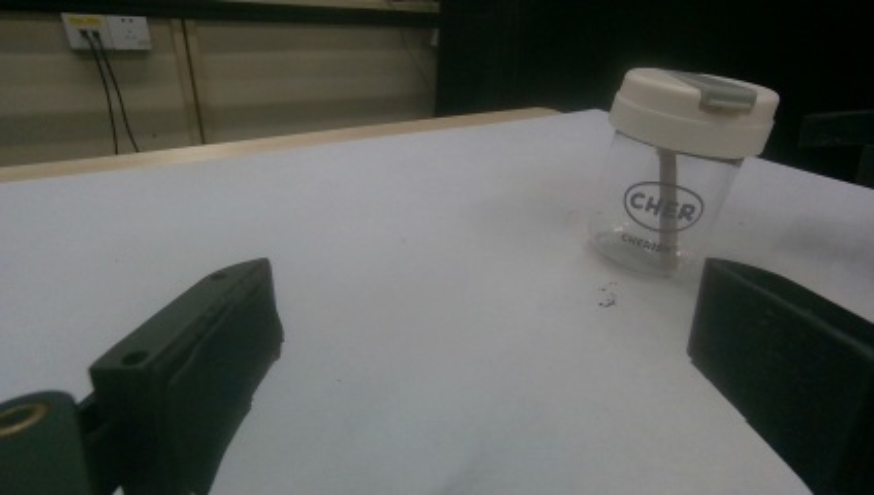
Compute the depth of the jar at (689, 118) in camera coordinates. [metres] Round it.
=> Around 0.23 m.
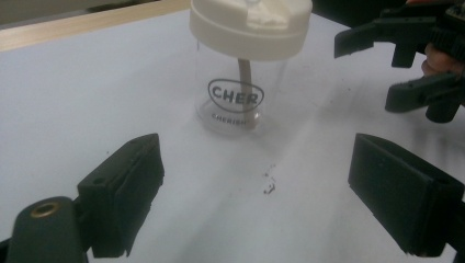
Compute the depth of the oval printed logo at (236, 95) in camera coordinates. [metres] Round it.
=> Around 0.18 m.
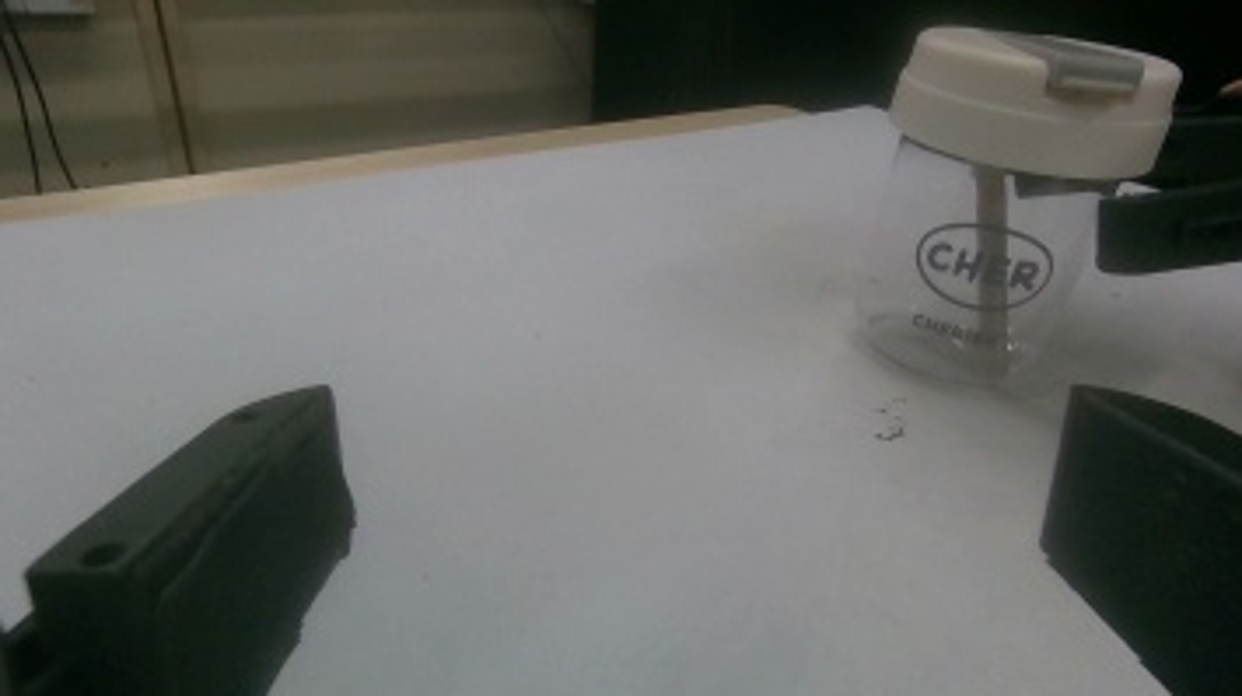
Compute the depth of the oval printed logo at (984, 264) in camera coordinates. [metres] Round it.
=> Around 0.26 m.
